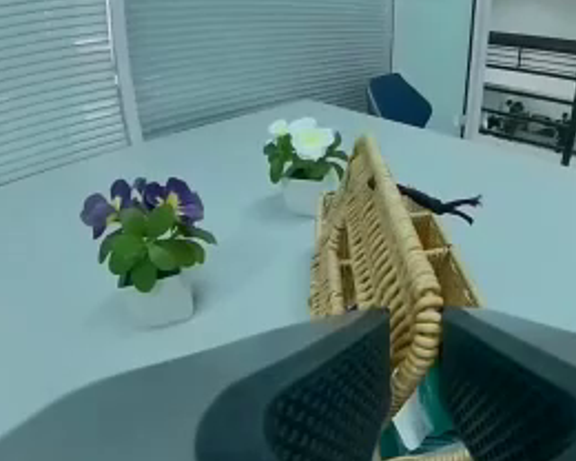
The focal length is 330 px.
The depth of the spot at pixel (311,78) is 114.1 centimetres.
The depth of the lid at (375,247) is 13.7 centimetres.
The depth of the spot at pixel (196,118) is 98.0 centimetres.
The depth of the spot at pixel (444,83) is 193.6 centimetres.
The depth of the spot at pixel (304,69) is 111.0 centimetres.
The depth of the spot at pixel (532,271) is 33.5 centimetres.
